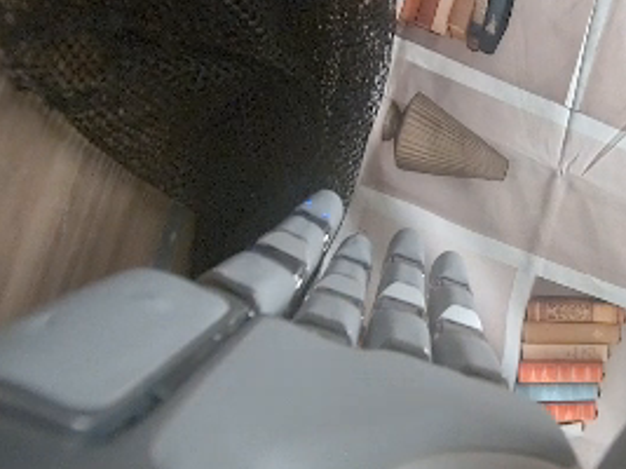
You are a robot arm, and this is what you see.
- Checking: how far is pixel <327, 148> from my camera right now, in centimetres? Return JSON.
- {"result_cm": 23.2}
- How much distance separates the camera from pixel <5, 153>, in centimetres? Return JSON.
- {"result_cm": 17.4}
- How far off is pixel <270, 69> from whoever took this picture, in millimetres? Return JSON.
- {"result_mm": 192}
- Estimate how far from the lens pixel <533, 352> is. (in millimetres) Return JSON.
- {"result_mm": 504}
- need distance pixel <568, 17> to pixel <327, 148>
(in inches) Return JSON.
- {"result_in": 16.4}
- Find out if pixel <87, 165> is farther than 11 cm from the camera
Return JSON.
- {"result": true}
